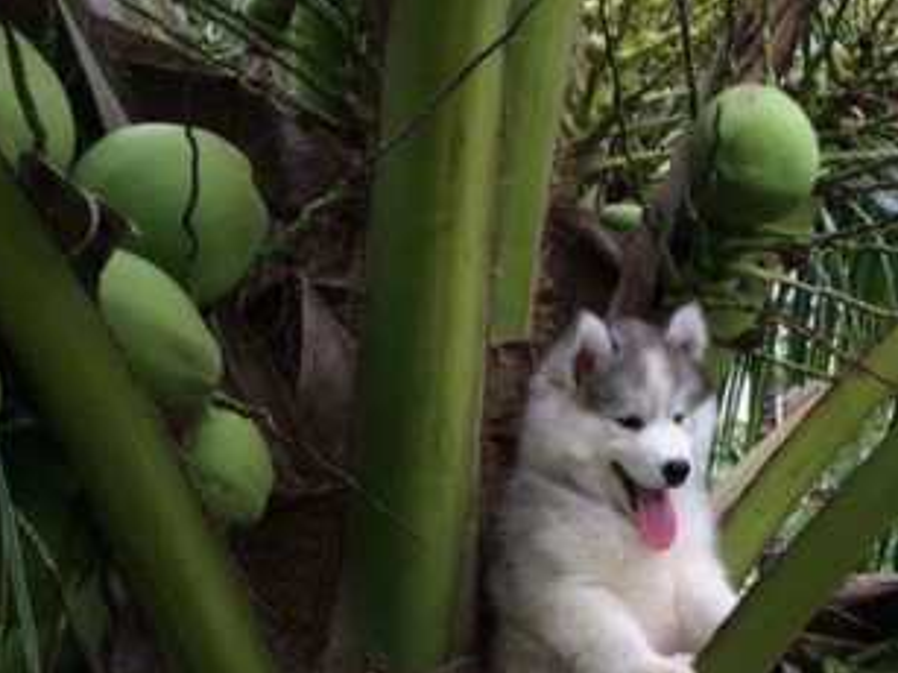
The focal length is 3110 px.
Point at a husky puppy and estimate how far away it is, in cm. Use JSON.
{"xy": [618, 627], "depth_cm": 292.2}
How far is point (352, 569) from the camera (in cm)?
291.5
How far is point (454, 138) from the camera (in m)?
2.795
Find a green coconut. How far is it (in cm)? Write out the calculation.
Position in the image: (182, 203)
Edges: (106, 136), (250, 267)
Apparent span = √((250 - 106)² + (267 - 136)²) = 195 px
Actual span ≈ 16.2 cm
Distance from the camera = focal length · actual span / apparent span = 3110 · 16.2 / 195 = 258.4 cm
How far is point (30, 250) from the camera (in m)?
2.447
